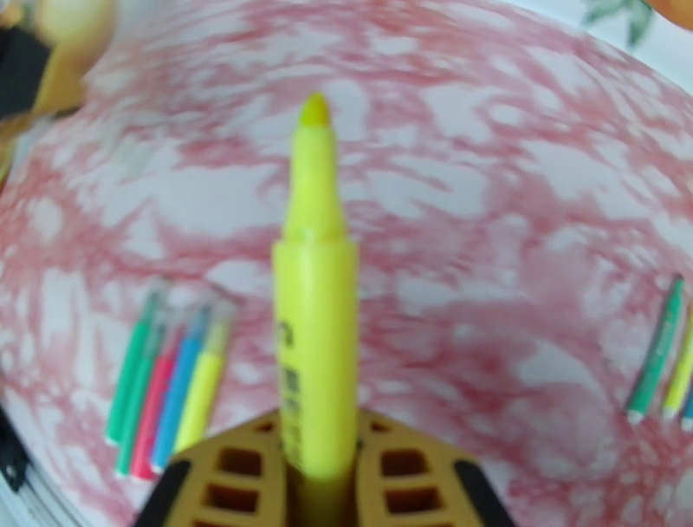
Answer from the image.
I need the actual distance from the yellow pen at (315, 330) to the point at (540, 330), not the on-screen one. approx 192 mm
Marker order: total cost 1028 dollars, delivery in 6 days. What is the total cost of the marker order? The total cost is 1028 dollars.
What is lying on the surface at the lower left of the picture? It's a row of colored pens or markers.
is the point at (302, 87) further away than 450 mm from cam
(yes/no) no
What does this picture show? A gripper holds an uncapped yellow highlighter above a red and white mottled surface, with groups of colored pens lying on either side.
Say the depth of the yellow pen at (315, 330). That's 58 mm.
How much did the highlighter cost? Can't tell from the photo.
